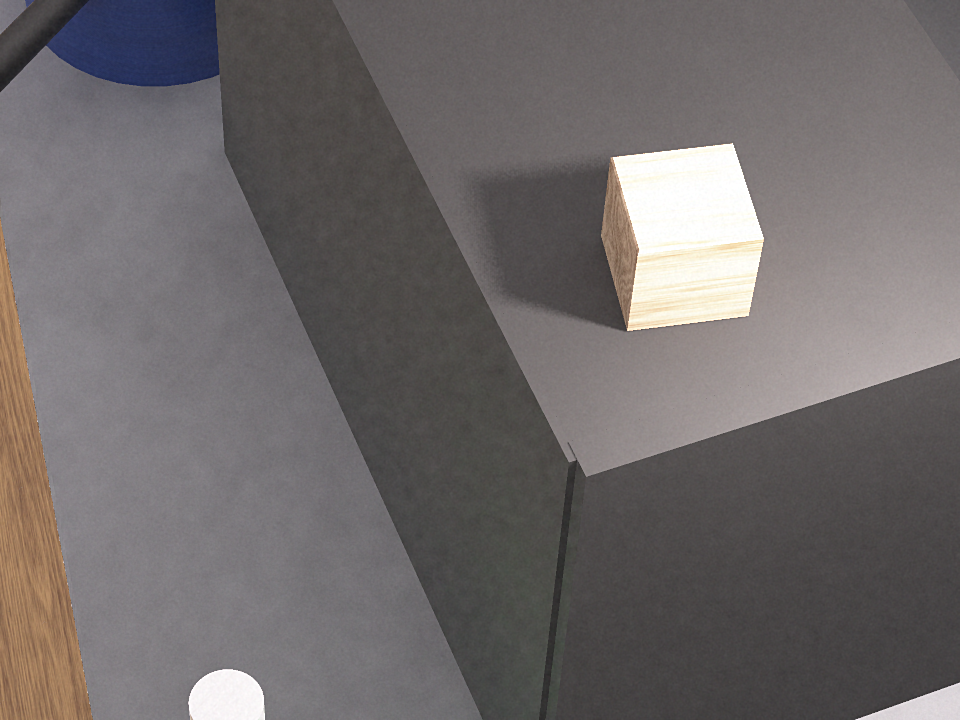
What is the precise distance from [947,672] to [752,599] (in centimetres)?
19.5

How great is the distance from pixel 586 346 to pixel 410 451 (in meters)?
0.242

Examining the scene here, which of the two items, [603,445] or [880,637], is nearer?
[603,445]

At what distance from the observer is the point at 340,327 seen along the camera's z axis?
1325mm

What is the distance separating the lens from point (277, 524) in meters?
1.336

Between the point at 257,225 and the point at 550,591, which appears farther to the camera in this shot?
the point at 257,225

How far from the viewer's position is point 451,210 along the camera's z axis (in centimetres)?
106.9

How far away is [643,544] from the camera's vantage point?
1050 millimetres

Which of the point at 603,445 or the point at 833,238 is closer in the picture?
the point at 603,445

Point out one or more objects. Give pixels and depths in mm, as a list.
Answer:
- block [681,236]: 999 mm

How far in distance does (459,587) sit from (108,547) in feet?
0.671

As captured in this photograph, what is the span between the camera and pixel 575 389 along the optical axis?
39.98 inches

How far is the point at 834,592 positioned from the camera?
1.156 meters

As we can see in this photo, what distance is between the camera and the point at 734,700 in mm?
1205

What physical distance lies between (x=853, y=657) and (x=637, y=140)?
0.290 m

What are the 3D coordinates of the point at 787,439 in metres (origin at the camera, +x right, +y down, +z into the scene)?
(0.125, 0.032, 1.029)

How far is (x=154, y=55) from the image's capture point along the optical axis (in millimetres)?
1498

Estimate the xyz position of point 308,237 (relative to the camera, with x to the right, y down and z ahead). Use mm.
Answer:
(-91, -65, 1336)
